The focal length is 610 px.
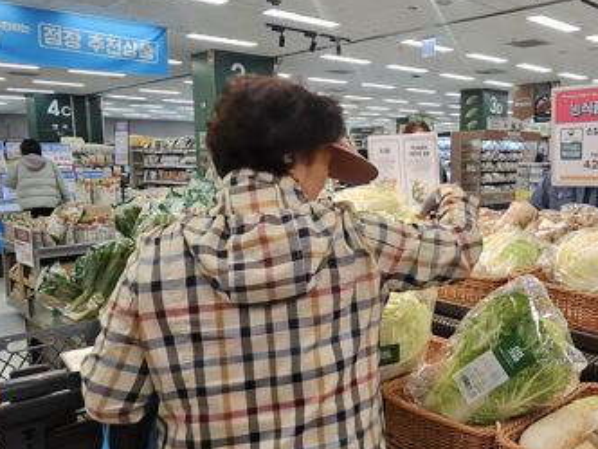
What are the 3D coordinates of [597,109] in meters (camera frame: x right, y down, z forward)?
(1.18, -0.45, 2.27)

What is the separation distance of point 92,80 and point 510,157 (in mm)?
11441

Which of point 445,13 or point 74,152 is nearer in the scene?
point 445,13

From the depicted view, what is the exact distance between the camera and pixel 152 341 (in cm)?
104

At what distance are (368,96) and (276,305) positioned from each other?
21.4 meters

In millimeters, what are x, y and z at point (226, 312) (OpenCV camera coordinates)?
(-110, 145, 1032)

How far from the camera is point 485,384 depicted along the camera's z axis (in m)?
1.30

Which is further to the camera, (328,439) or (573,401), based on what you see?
(573,401)

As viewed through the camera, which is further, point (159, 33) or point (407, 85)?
point (407, 85)

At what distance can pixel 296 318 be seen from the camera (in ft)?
3.47

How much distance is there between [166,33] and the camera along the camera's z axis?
36.0ft

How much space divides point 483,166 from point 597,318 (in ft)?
40.6

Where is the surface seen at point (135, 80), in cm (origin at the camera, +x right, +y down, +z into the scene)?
(-429, -394, 1793)

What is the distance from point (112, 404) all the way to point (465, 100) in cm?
1893

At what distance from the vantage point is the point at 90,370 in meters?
1.09

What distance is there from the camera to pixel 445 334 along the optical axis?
201 centimetres

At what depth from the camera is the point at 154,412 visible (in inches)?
50.8

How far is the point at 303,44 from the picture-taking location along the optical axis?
41.7 feet

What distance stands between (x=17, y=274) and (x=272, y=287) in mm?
5986

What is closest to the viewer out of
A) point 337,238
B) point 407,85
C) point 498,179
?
point 337,238

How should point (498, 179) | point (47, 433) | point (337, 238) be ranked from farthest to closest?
point (498, 179)
point (47, 433)
point (337, 238)

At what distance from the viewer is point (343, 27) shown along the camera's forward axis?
11.1 m

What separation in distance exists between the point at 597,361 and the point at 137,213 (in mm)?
1993
